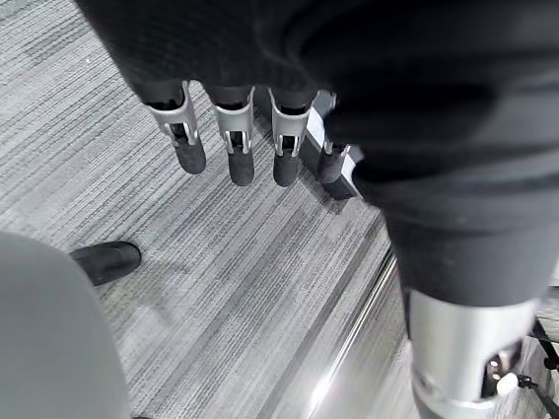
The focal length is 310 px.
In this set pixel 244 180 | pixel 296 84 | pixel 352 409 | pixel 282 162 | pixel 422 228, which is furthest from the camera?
pixel 352 409

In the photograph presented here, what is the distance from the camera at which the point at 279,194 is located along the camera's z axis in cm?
68.9

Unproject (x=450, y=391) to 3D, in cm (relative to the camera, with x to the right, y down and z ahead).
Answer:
(4.3, 4.6, 7.4)

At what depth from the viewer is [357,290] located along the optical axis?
0.751 metres

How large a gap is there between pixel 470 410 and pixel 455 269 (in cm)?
4.4

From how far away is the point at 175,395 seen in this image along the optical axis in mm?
534

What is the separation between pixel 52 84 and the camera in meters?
0.531

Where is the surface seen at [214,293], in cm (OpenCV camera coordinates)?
(-12.6, 16.3, 59.2)

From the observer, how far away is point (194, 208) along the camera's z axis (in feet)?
1.971

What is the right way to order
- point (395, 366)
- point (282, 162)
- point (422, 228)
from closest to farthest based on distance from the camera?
point (422, 228) < point (282, 162) < point (395, 366)

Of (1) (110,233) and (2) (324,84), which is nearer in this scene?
(2) (324,84)

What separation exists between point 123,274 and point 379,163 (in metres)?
0.547

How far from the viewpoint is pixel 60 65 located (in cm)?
54.1

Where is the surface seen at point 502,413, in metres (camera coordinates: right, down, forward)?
(0.748, 0.686, 0.984)

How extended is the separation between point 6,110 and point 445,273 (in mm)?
655

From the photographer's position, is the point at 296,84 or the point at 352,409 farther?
the point at 352,409

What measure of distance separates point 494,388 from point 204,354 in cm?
57.7

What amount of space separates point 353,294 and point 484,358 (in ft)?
2.336

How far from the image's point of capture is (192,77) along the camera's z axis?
8.5 cm

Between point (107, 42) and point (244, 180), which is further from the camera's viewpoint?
point (244, 180)

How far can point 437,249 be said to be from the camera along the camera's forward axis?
0.060m

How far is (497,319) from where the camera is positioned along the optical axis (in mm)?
63

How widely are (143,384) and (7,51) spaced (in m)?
0.587
